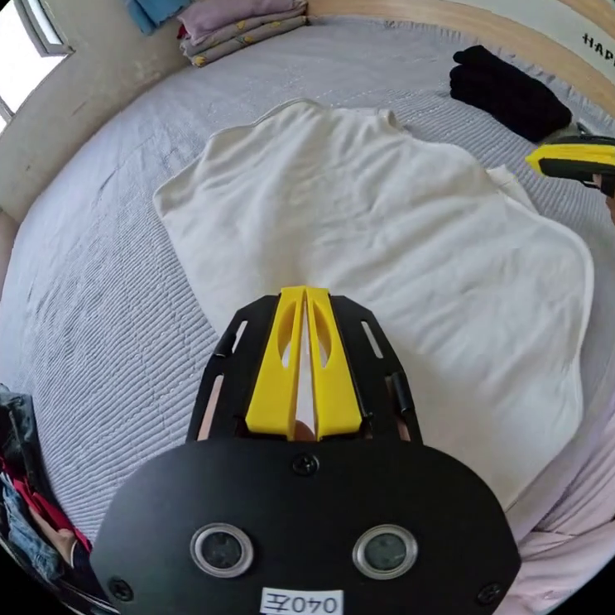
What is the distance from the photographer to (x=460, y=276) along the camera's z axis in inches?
7.75

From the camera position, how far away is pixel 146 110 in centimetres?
60.6

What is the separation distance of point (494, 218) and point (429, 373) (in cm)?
18.9

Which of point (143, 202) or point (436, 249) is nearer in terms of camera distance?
point (436, 249)

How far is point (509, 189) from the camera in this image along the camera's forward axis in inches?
8.20

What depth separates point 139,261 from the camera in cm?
30.4

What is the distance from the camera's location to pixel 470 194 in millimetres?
209

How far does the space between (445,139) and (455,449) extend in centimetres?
39.3

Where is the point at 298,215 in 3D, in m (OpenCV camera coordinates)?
(-0.010, -0.100, 0.240)

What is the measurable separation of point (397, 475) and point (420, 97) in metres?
0.54

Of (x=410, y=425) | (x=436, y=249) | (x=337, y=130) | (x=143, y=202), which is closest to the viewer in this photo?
(x=410, y=425)

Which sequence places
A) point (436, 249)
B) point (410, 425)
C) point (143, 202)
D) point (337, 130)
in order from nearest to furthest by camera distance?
point (410, 425) → point (436, 249) → point (337, 130) → point (143, 202)

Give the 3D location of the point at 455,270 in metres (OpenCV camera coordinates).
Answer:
(0.146, -0.034, 0.199)

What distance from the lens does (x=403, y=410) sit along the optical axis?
2.71 inches

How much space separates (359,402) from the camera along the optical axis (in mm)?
70

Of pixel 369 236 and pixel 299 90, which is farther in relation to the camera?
pixel 299 90

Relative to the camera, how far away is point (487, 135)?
242mm

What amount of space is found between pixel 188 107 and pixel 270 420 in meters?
0.82

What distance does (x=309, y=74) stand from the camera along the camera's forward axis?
39.3cm

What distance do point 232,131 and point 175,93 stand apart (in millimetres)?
774

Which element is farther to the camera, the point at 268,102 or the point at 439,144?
the point at 268,102

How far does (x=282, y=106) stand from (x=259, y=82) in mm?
319

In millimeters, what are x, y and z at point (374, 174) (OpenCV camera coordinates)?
(80, -156, 240)
